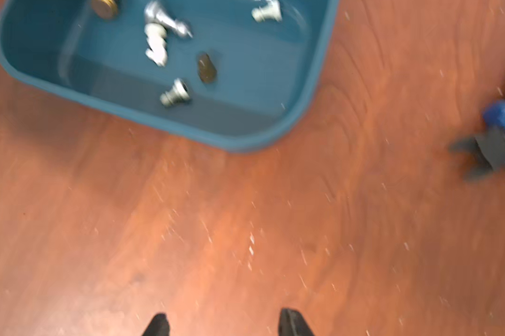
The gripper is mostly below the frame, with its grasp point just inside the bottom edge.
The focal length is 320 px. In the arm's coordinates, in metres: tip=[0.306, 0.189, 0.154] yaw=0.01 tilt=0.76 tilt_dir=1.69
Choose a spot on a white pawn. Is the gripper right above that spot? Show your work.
White pawn: pixel (154, 31)
Going straight down, the gripper lands at: (251, 286)
Offset right in the image: about -0.083 m
Offset up in the image: about 0.198 m
Image right, in the arm's axes = (cos(yaw), sin(yaw)) = (cos(0.01), sin(0.01)) = (1.000, 0.010)
Image up, in the arm's axes = (-sin(yaw), cos(yaw)) = (-0.010, 1.000)
Move = offset right * image right + offset up * image up = -0.083 * (1.000, 0.010) + 0.198 * (-0.010, 1.000) = (-0.085, 0.197) m
Target = tip + move = (0.306, 0.189) + (-0.085, 0.197) = (0.221, 0.386) m
Length of the move = sqrt((-0.085)^2 + 0.197^2) = 0.215 m
Lined up (within 0.02 m)? 0.215 >= 0.02, so no
